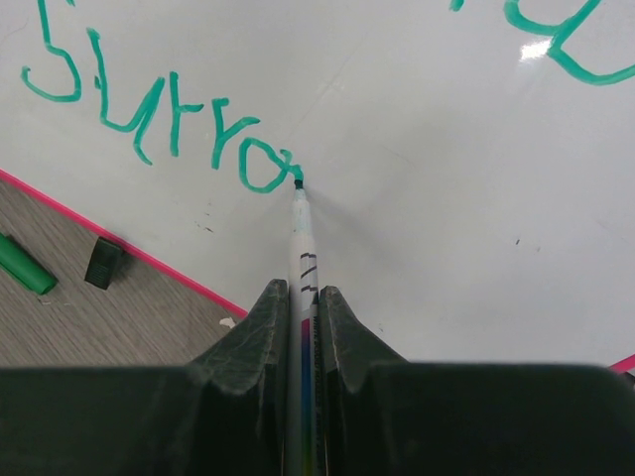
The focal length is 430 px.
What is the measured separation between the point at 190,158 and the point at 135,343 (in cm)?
13.0

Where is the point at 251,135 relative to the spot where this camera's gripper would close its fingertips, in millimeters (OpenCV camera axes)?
(-22, -61, 23)

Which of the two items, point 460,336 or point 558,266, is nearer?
point 558,266

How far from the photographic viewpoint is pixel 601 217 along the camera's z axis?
6.28 inches

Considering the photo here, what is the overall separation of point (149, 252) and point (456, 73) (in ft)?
0.570

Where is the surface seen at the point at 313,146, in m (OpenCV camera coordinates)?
(-0.002, -0.036, 0.169)

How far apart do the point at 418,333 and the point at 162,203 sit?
14.2cm

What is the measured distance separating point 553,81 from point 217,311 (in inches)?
8.29

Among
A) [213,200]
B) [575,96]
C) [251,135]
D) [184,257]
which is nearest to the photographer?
[575,96]

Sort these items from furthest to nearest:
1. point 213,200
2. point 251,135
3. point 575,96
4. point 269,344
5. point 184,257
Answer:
point 184,257 > point 213,200 > point 251,135 > point 575,96 > point 269,344

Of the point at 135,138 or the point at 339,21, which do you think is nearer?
the point at 339,21

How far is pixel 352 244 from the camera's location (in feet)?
0.633

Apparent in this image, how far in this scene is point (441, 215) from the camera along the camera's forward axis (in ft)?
0.570

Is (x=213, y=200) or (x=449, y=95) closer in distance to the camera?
(x=449, y=95)

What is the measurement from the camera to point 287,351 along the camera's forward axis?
0.115m

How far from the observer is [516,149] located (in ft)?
0.498

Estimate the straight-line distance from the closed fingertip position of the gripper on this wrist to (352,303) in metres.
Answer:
0.071

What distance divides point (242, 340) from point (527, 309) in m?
0.148

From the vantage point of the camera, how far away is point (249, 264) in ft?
0.711

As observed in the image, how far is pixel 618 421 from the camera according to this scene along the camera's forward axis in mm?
32

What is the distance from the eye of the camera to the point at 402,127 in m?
0.156

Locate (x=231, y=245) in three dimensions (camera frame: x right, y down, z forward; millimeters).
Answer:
(-42, 4, 212)

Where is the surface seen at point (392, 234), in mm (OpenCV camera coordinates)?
(32, -1, 185)

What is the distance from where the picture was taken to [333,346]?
0.299 ft

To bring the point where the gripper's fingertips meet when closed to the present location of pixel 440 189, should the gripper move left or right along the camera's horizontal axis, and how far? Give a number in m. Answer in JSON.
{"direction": "right", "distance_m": 0.052}

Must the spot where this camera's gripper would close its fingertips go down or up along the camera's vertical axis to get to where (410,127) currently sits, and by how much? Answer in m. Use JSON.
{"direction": "up", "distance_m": 0.060}

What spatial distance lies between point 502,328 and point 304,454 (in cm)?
14.1
